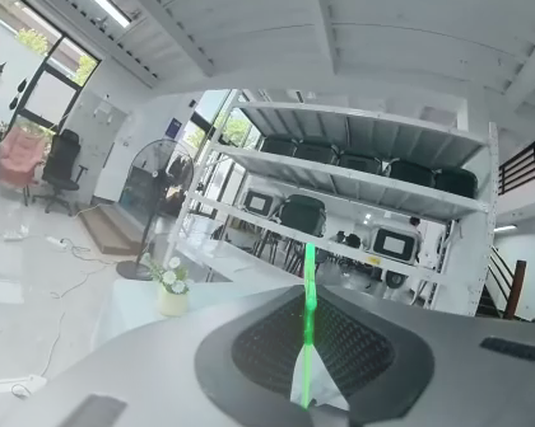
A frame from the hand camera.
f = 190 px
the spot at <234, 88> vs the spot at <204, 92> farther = the spot at <204, 92>
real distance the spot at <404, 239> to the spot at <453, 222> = 0.7 m
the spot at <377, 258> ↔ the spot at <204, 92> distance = 5.7 m
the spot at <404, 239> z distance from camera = 1.0 m
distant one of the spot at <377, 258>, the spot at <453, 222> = the spot at <453, 222>
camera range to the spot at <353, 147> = 1.5 m
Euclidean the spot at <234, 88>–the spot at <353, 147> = 2.0 m
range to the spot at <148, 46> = 2.4 m
